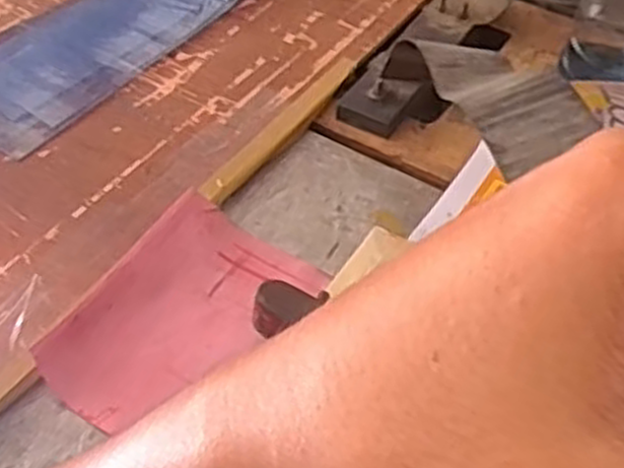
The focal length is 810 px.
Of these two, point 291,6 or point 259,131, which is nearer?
point 259,131

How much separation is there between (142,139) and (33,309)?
0.18m

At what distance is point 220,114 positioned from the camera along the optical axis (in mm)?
666

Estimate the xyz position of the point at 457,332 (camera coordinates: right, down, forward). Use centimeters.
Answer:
(2.4, 1.7, 14.8)

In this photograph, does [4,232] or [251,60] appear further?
[251,60]

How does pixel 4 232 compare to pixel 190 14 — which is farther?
pixel 190 14

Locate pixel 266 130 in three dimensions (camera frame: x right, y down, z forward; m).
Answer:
(-0.037, -0.084, 0.653)

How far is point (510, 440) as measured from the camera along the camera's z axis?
14.1cm

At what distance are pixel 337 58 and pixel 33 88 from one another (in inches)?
10.68

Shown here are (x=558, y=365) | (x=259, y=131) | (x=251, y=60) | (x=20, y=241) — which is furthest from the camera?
(x=251, y=60)

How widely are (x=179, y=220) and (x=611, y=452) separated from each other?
449 mm

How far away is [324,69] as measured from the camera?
2.356ft

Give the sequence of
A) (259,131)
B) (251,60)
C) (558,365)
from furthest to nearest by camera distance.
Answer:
(251,60) > (259,131) > (558,365)

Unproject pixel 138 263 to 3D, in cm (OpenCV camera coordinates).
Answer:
(-11.7, 2.0, 53.8)

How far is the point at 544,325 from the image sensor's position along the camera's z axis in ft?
0.46

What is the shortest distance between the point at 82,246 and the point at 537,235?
0.45m

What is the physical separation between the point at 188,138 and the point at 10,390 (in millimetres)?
254

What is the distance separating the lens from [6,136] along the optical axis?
2.069 ft

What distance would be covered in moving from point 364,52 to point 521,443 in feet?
2.07

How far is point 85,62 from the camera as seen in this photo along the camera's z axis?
69.7 centimetres

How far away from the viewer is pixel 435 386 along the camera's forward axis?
0.15 m

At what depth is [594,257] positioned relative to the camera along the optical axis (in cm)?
13.8

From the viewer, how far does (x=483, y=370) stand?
14.4 centimetres
